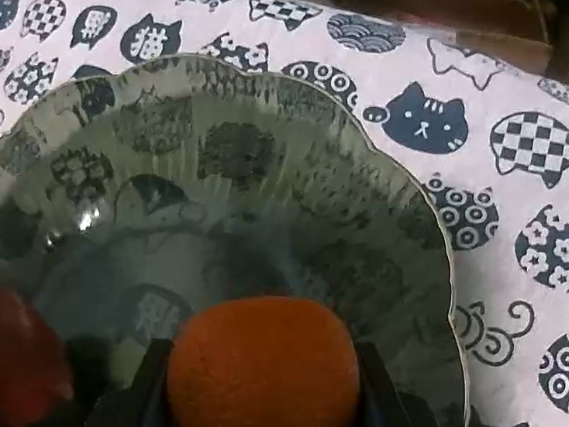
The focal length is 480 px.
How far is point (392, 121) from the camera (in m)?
0.208
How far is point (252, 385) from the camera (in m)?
0.092
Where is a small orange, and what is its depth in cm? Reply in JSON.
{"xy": [263, 376], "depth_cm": 9.3}
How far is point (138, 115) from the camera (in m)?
0.237
